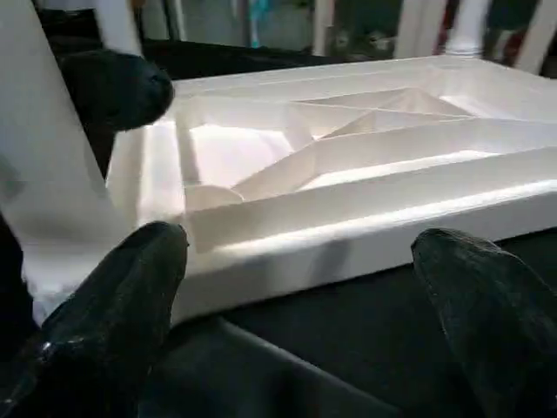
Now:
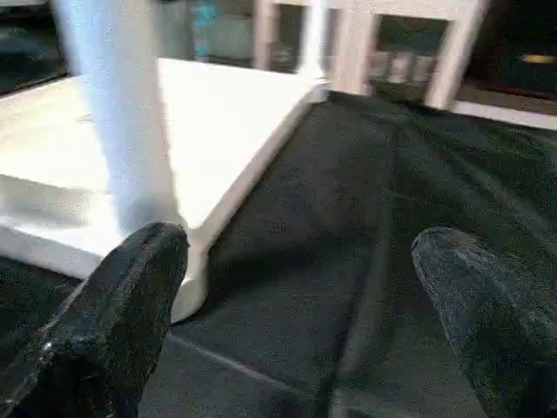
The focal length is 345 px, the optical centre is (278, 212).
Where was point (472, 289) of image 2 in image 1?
on the gripper
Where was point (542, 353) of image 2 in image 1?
on the gripper
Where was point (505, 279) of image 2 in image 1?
on the gripper
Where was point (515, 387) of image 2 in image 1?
on the gripper
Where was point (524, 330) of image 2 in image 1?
on the gripper
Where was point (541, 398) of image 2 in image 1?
on the gripper
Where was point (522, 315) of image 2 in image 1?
on the gripper
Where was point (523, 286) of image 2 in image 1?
on the gripper
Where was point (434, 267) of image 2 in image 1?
on the gripper
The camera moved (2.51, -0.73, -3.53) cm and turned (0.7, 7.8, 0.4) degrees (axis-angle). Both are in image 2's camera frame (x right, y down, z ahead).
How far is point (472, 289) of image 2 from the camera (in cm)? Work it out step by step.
Same point in image 1: it moves with the camera, so can't triangulate
Depth ~ 7.4 cm
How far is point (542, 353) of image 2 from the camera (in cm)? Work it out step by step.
Same point in image 1: it moves with the camera, so can't triangulate
Depth ~ 5.9 cm
